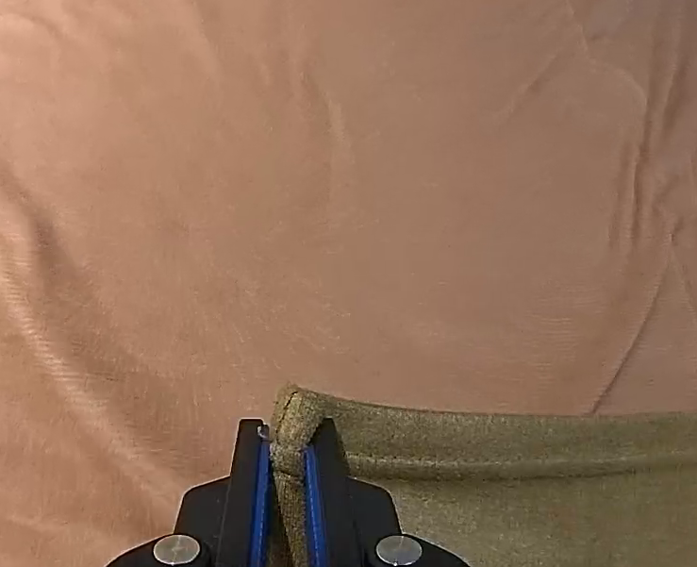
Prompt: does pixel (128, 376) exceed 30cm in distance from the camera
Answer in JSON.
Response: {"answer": false}

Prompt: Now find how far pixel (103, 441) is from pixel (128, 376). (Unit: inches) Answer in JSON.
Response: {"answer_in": 0.8}

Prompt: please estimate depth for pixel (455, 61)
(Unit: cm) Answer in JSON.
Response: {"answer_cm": 26.2}

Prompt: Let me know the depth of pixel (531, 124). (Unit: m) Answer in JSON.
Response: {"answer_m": 0.247}

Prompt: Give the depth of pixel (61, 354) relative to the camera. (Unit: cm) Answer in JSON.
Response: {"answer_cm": 15.8}

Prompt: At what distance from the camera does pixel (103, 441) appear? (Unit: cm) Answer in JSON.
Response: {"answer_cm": 14.7}

